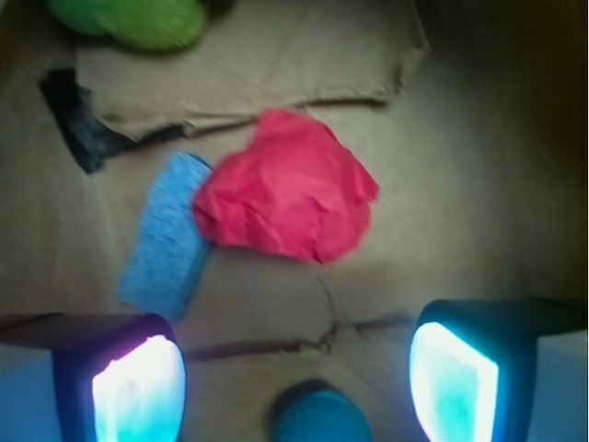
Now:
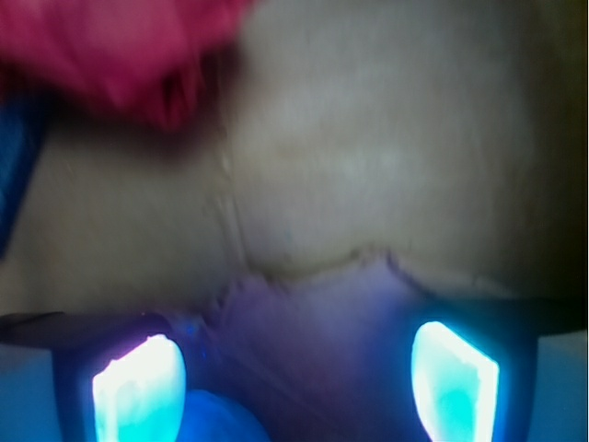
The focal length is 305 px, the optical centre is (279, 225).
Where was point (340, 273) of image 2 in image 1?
[397, 320]
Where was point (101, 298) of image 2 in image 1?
[251, 339]
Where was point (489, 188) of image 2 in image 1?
[476, 270]
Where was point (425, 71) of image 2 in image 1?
[441, 206]
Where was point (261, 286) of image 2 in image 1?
[352, 328]
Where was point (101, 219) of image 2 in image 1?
[252, 291]
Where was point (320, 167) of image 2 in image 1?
[383, 260]
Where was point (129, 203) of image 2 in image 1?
[270, 282]
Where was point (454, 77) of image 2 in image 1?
[457, 209]
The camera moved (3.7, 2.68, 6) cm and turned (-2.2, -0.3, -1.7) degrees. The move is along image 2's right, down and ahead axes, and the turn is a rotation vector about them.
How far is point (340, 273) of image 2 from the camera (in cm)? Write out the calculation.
Same point in image 1: (397, 320)
Lens distortion: small
Corrected for the turn = (397, 320) rotated by (2.2, 0.3, 1.7) degrees = (395, 311)
Shift in x = 395 − 340 = 55 px
Pixels from centre = 395 − 279 = 116 px
Depth = (focal length × move right − pixels from centre × move ahead) / shift = (305 × 3.7 − 116 × 6) / 55 = (1128.5 − 696) / 55 = 432.5 / 55 = 7.9 cm
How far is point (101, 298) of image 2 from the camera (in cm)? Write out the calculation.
Same point in image 1: (251, 339)
Lens distortion: too large to triangulate
Depth by eye ≈ 8.4 cm
